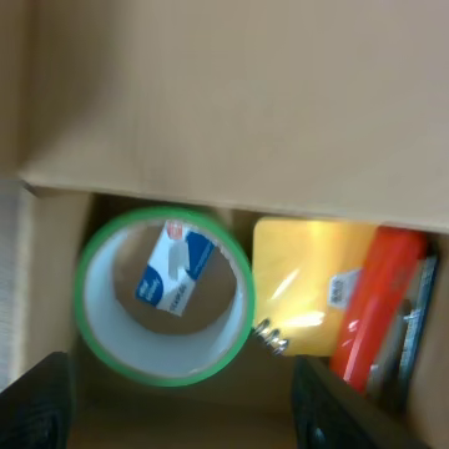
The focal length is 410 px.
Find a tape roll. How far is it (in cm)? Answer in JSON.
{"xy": [164, 361], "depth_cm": 21.2}
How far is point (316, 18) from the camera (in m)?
0.131
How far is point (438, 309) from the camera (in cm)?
20.1
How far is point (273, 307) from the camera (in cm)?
22.7
